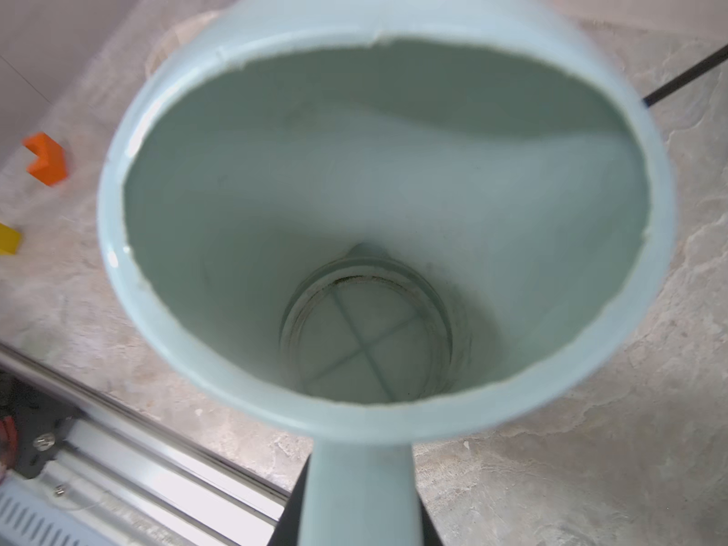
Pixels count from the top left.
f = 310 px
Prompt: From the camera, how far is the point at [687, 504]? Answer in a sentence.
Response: Seen from the camera, the point at [687, 504] lies at a depth of 27.3 cm.

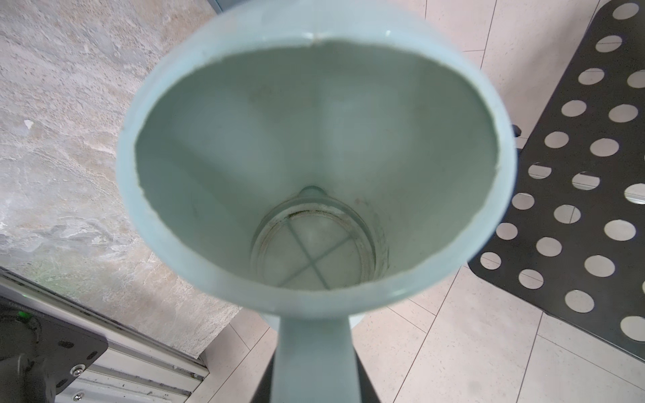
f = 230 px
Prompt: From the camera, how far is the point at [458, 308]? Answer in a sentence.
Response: Seen from the camera, the point at [458, 308] lies at a depth of 42.6 cm.

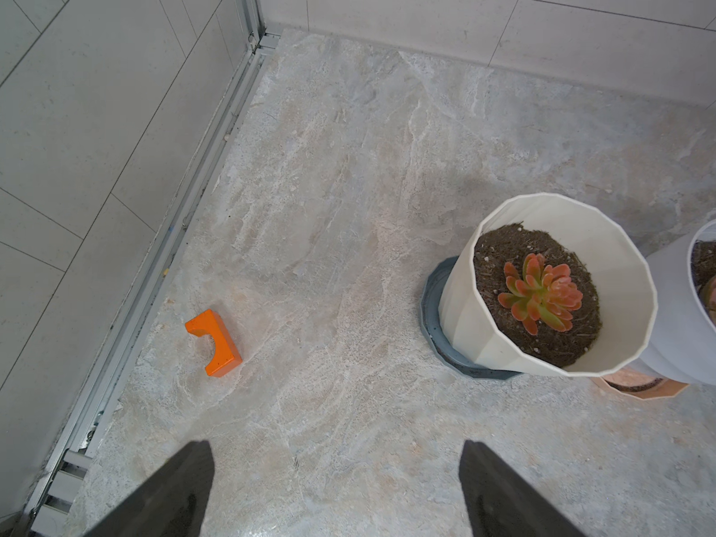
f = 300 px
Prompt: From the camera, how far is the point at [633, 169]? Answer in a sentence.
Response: Seen from the camera, the point at [633, 169] lies at a depth of 44.3 cm.

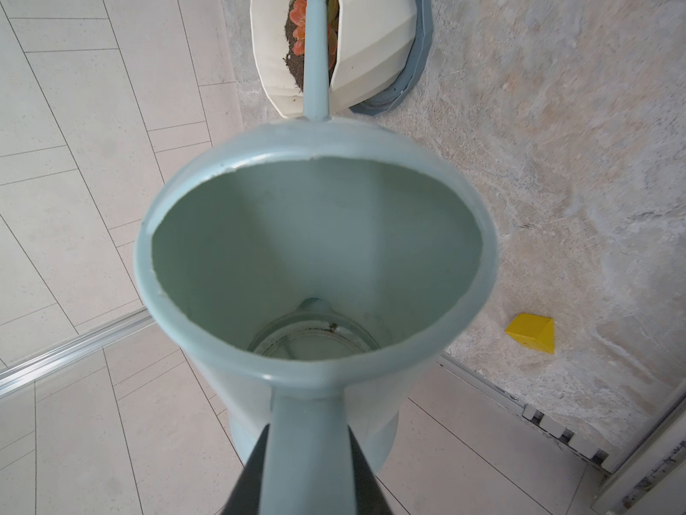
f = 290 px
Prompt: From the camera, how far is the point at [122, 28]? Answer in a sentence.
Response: Seen from the camera, the point at [122, 28] lies at a depth of 47.3 cm.

